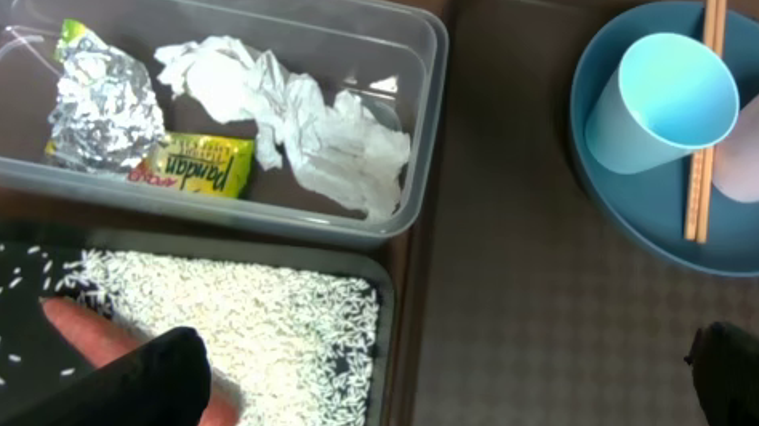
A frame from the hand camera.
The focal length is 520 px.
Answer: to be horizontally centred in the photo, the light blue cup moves left.
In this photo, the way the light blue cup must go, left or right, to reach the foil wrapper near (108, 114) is left.
